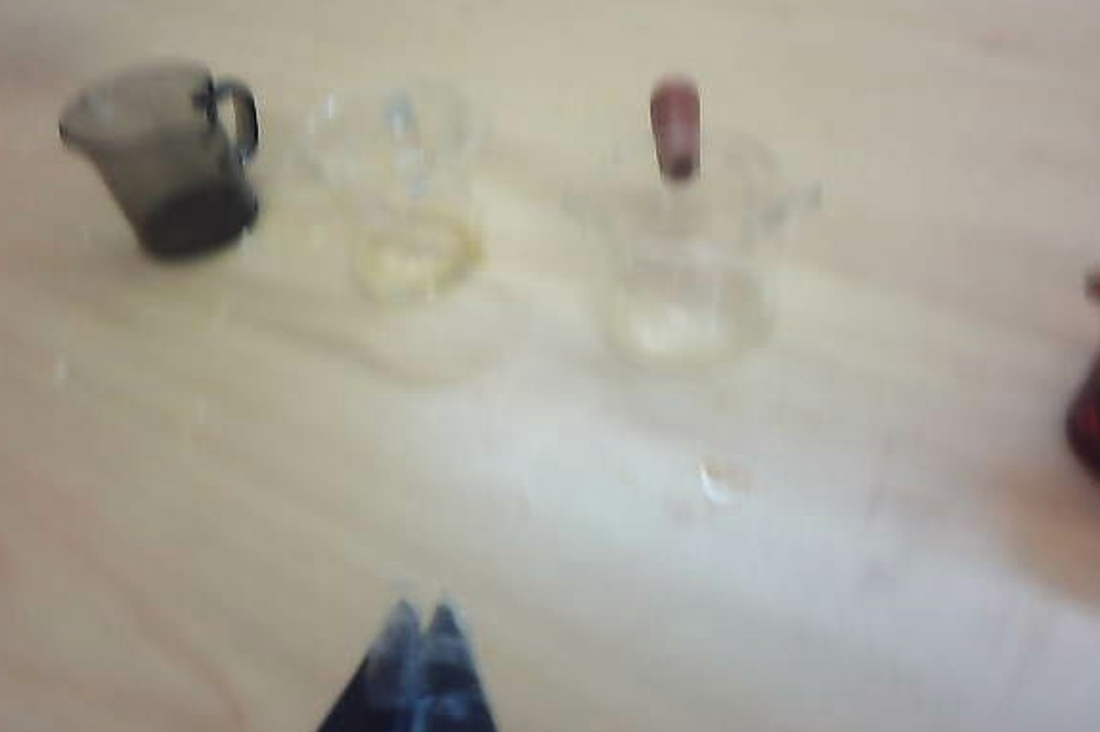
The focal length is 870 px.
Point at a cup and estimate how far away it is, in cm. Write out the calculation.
Position in the image: (173, 163)
Edge pixels: (125, 73), (241, 230)
Size in pixels = sqrt((241 - 125)**2 + (230 - 73)**2) = 195 px
Real size ~ 7.6 cm
Depth = focal length * real size / size in pixels = 870 * 7.6 / 195 = 33.9 cm
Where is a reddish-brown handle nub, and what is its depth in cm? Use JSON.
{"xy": [674, 100], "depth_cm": 31.7}
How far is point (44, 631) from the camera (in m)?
0.250
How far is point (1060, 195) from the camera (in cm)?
32.0
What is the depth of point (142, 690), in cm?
23.4
